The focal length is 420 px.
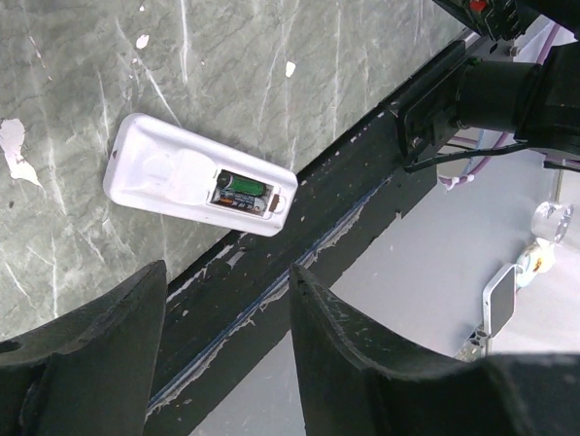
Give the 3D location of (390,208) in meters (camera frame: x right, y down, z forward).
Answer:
(0.095, -0.009, 0.419)

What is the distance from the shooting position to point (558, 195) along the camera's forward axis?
805mm

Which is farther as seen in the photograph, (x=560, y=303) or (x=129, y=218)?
(x=560, y=303)

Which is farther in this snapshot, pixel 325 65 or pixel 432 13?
pixel 432 13

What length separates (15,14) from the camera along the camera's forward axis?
167mm

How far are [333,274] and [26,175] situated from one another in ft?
0.882

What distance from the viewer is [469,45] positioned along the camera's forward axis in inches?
17.08

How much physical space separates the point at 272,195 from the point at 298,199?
0.176ft

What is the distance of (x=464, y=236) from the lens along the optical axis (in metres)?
0.579

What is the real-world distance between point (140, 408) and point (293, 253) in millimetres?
243

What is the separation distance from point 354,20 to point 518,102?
0.554ft

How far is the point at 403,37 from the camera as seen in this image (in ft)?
1.180

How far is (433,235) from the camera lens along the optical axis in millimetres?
512

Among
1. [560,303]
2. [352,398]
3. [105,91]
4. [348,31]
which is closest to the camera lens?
[352,398]

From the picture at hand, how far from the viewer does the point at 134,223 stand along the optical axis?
0.778 ft

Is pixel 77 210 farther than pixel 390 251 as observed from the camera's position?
No

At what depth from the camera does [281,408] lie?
40.0 cm

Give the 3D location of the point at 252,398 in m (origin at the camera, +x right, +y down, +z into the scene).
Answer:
(-0.034, 0.157, 0.362)

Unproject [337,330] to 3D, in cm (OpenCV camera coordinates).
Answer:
(1.0, 2.3, 8.7)

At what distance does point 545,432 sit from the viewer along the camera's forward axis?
3.2 cm

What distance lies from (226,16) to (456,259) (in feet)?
1.514

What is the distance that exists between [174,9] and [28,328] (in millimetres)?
188

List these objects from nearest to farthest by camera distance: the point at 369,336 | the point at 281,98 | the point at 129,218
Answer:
1. the point at 369,336
2. the point at 129,218
3. the point at 281,98
